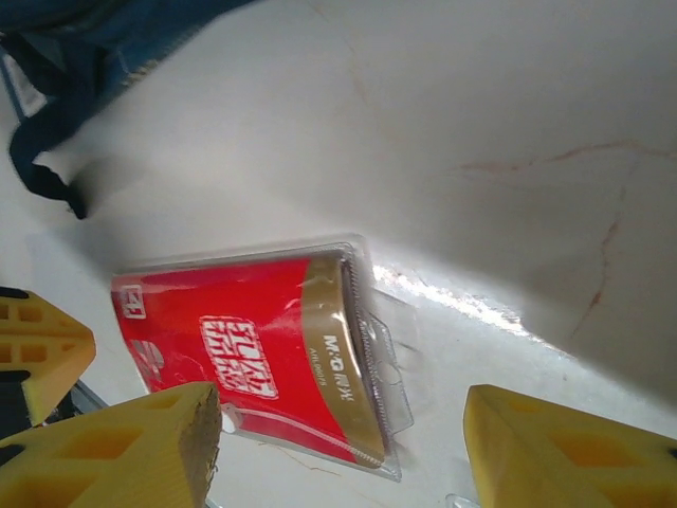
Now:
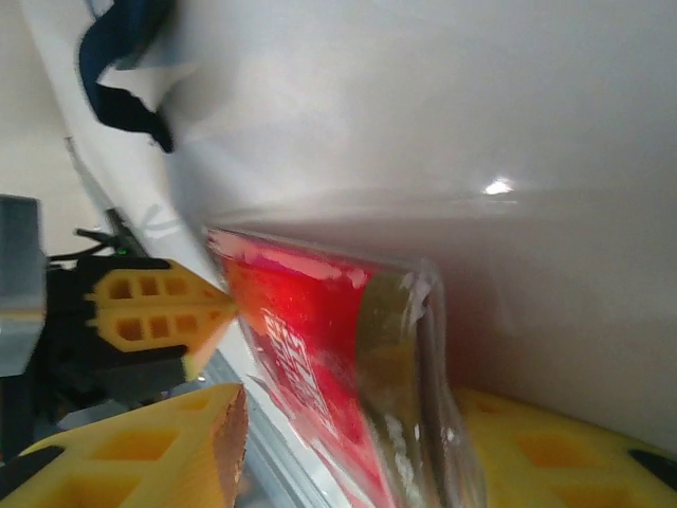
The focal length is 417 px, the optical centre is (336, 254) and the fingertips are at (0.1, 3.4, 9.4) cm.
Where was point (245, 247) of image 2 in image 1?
[171, 277]
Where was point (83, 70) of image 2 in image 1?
[14, 154]
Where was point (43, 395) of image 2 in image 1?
out of view
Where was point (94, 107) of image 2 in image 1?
[24, 180]
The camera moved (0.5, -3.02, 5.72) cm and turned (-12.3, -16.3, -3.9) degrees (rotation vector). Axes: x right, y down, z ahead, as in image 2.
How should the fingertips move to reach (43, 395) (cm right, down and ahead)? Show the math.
Same point in image 1: out of view, so can't triangulate
Depth ≈ 14.7 cm
Right of the camera ≈ -10.5 cm
Down from the camera ≈ 5.0 cm
From the fingertips = (right, down, depth) - fingertips = (-10.5, 5.0, 14.7) - (0.1, 3.4, 9.4) = (-10.6, 1.6, 5.3) cm
Between the fingers? no
